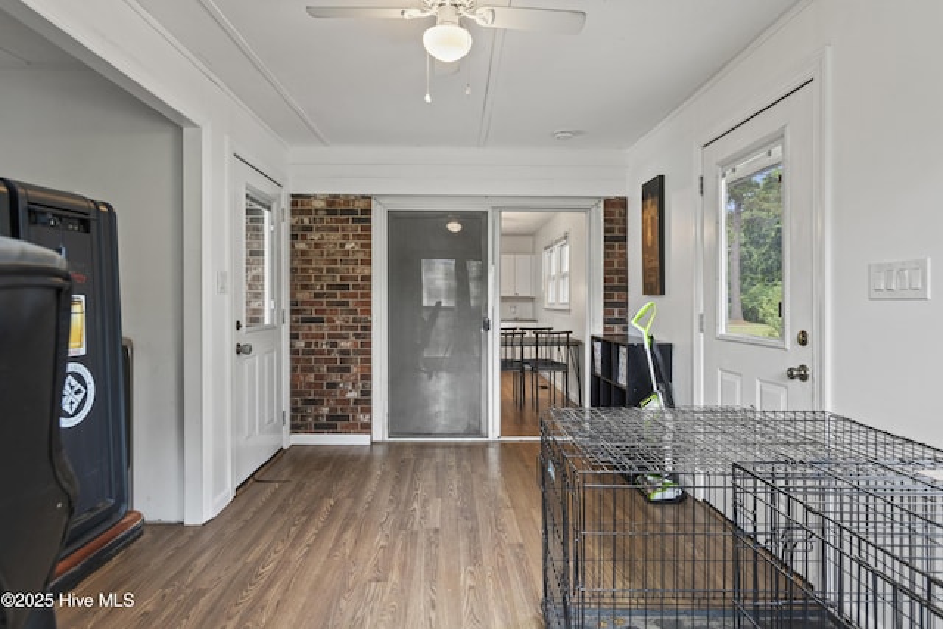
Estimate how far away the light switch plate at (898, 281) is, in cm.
164.2
